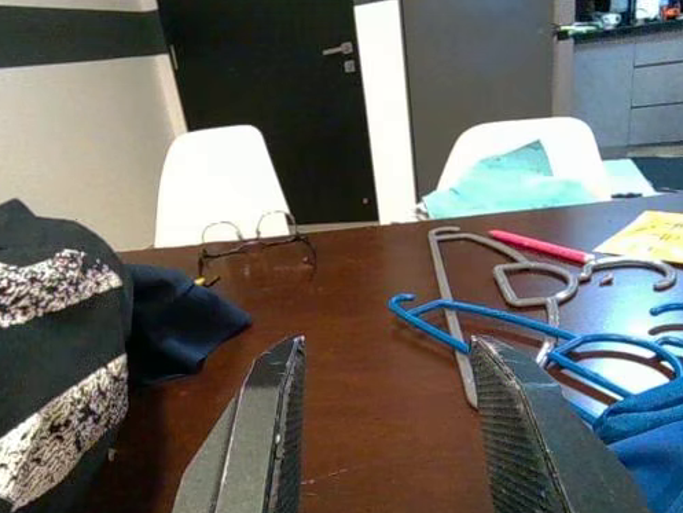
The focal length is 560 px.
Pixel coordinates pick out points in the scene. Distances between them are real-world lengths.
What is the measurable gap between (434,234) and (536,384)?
1.812 ft

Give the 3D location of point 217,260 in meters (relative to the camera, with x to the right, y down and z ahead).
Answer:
(-0.153, 0.005, 0.693)

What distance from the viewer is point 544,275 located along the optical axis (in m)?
0.493

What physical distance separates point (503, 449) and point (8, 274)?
0.269m

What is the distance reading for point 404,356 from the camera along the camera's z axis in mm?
403

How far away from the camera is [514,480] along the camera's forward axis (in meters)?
0.083

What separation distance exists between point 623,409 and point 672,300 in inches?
8.62

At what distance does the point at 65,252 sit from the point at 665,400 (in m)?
0.316

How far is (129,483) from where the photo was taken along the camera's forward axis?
327mm

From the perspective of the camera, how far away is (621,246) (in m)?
0.520

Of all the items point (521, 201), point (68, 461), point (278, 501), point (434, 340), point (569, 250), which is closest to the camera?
point (278, 501)

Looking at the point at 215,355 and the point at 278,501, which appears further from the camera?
the point at 215,355

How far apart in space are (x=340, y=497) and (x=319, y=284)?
290mm

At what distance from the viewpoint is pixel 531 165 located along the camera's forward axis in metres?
0.932

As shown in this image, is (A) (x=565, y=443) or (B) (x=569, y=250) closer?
(A) (x=565, y=443)

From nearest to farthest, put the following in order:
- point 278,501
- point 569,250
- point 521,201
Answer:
point 278,501 → point 569,250 → point 521,201

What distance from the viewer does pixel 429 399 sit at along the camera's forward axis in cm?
35.1

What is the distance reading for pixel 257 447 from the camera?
77 mm

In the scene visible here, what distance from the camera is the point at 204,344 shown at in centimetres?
45.5

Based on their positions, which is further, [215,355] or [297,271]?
[297,271]

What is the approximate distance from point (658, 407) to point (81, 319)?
0.943 ft

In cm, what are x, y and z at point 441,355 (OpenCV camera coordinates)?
(7.2, 7.1, 39.9)

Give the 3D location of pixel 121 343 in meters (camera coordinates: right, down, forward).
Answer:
(-0.129, 0.051, 0.326)
